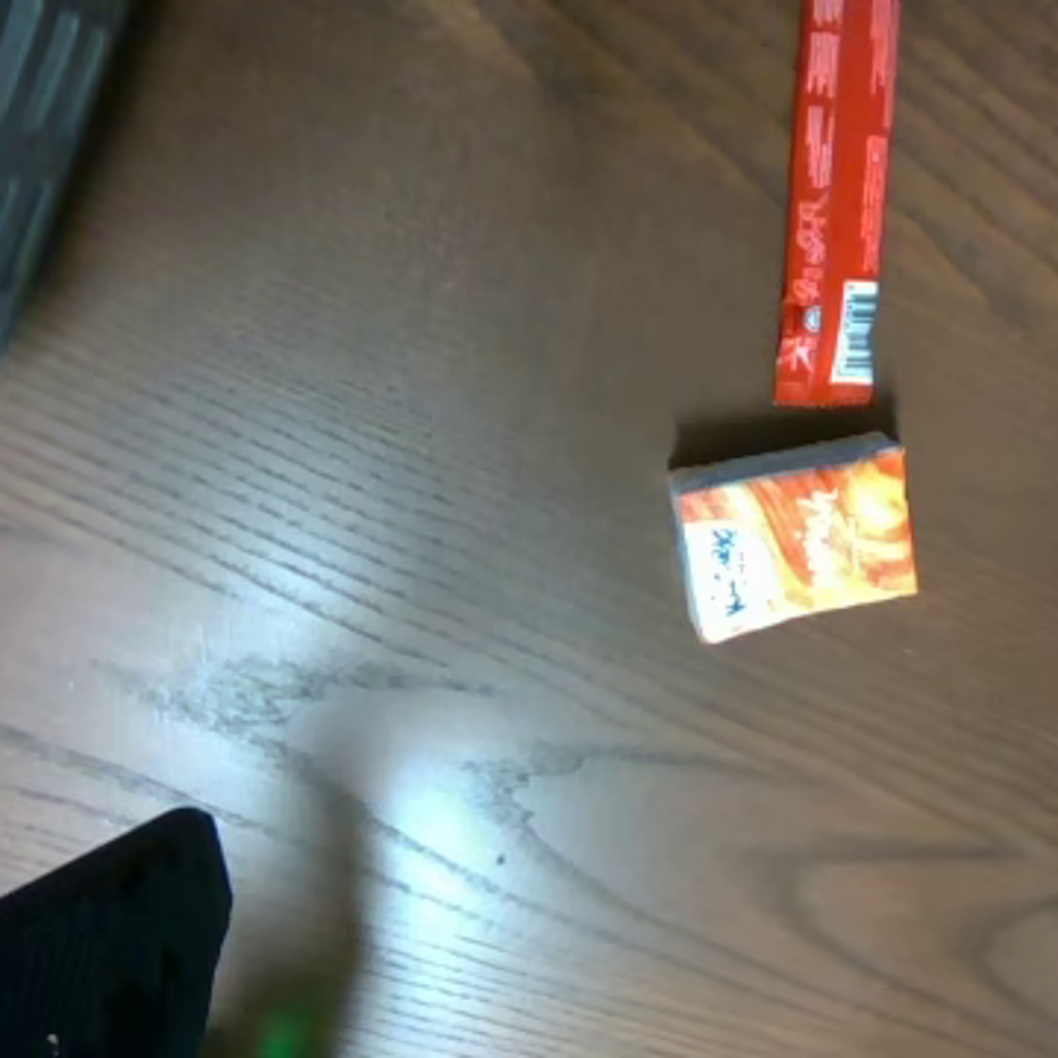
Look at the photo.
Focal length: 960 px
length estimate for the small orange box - 0.073 metres.
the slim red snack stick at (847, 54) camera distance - 0.281 metres.
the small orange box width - 0.051 metres.
